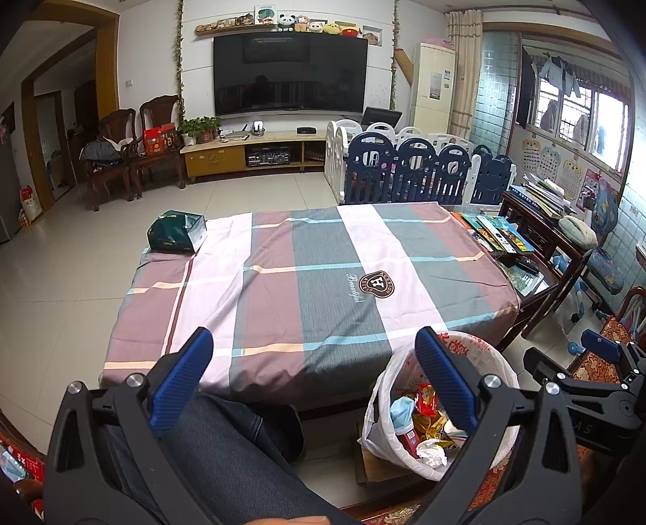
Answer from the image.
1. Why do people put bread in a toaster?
They do it to make the bread warm, brown and crisp.
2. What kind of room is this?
A living room.
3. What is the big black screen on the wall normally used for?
It is normally used for watching shows and films.
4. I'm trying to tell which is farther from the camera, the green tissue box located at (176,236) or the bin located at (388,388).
That would be the green tissue box.
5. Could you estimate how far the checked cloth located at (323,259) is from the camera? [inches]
Around 23.2 in.
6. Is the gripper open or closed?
It is open.
